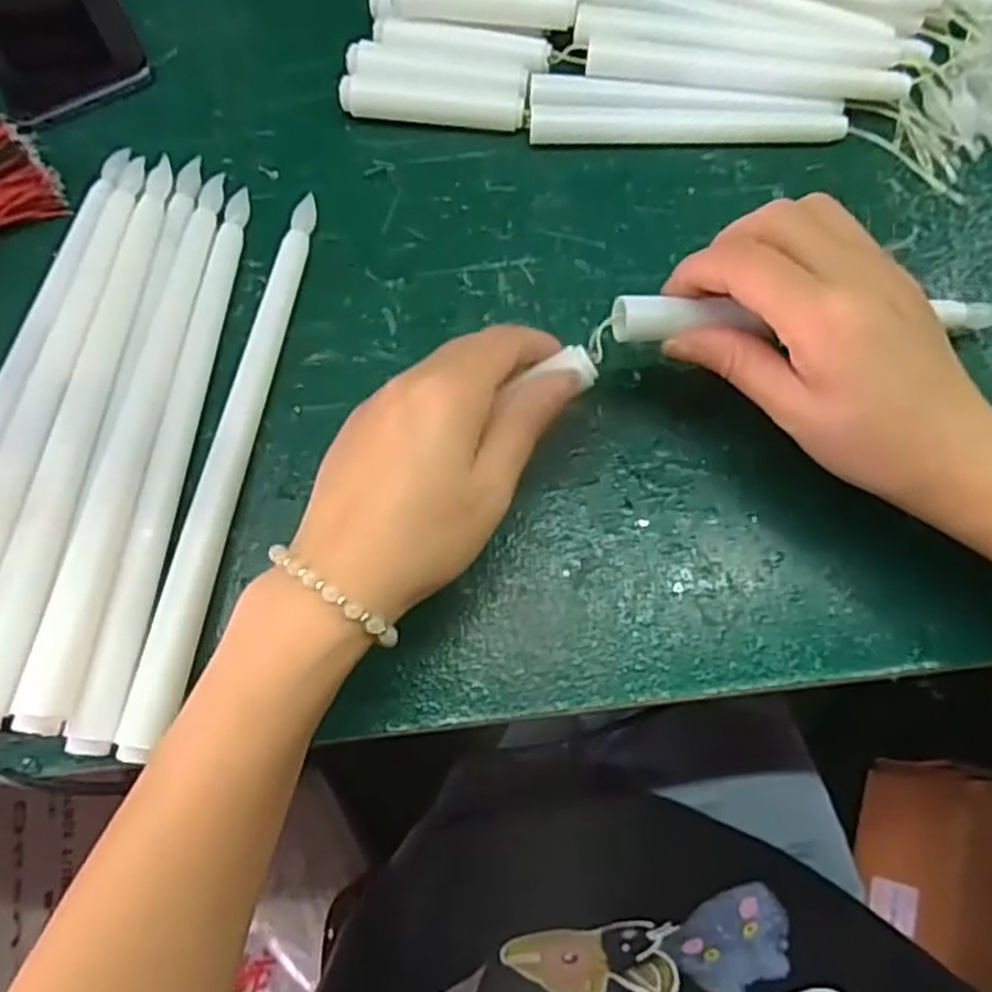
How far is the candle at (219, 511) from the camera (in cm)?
32.7
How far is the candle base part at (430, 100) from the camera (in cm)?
37.3
